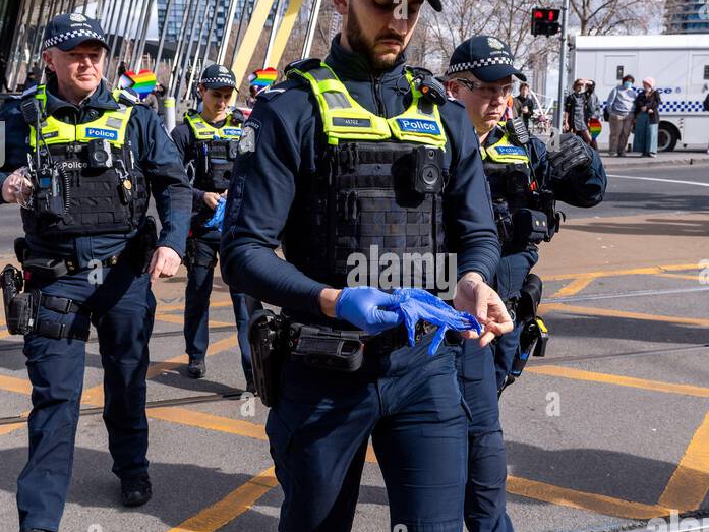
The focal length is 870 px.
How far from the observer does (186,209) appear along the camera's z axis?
3.81 m

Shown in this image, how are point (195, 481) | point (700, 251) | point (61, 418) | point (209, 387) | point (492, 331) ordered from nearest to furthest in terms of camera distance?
point (492, 331), point (61, 418), point (195, 481), point (209, 387), point (700, 251)

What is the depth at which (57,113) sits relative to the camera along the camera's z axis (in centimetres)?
354

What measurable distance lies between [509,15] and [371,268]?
1610 inches

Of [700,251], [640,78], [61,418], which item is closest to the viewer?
[61,418]

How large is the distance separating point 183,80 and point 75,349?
90.8 ft

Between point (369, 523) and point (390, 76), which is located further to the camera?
point (369, 523)

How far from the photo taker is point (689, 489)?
3.75 m

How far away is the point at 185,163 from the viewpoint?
239 inches

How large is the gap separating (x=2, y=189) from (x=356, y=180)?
6.45 feet

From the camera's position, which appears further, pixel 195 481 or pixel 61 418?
pixel 195 481

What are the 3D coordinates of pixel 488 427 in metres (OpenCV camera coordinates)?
(0.46, 0.56, 2.97)

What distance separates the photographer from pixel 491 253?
2.25 m

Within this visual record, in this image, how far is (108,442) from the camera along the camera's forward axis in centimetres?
432

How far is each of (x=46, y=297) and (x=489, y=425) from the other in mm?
1771

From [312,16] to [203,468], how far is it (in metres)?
21.4

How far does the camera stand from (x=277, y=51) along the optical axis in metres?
22.2

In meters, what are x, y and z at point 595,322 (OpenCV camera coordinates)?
(1.86, 0.44, 6.61)

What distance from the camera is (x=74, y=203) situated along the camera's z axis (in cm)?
349

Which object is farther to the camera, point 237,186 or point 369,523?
point 369,523

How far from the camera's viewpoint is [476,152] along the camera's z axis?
2.32 meters

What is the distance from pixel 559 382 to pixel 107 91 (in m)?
3.11

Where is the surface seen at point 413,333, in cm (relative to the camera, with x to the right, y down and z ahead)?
(13, 15, 191)
